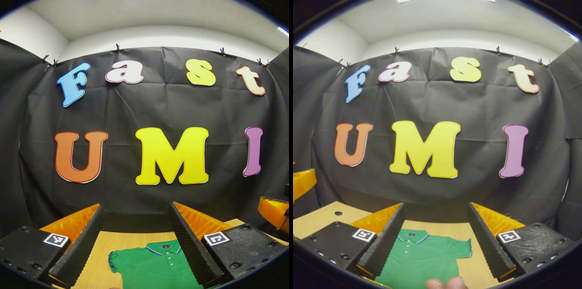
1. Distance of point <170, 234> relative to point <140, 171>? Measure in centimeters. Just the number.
42.1
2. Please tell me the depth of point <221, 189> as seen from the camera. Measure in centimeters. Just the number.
51.8
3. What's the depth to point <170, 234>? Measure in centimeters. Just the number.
49.0
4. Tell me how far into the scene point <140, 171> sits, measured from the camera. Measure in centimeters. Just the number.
52.8
